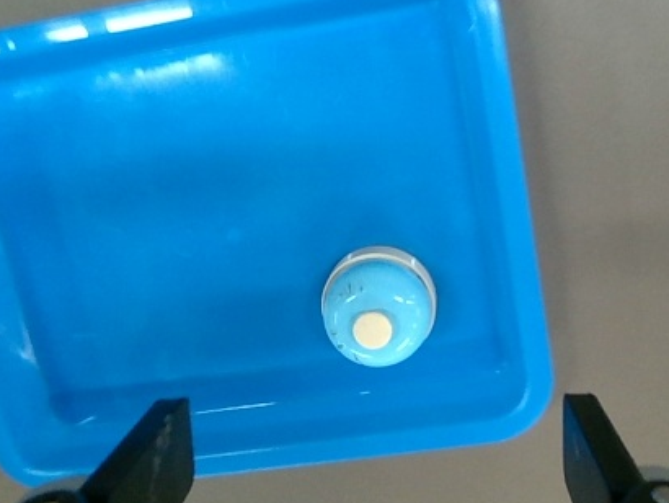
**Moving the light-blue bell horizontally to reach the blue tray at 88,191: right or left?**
left

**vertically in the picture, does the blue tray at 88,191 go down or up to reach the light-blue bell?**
down

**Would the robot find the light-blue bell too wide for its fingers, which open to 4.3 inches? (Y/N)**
N

